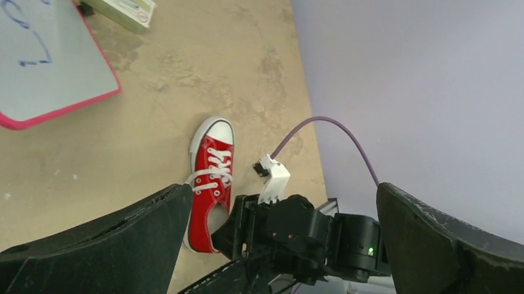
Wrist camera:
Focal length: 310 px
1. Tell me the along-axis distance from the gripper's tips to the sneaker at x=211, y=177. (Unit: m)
0.240 m
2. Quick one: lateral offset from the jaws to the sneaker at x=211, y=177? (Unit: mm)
Left 147 mm
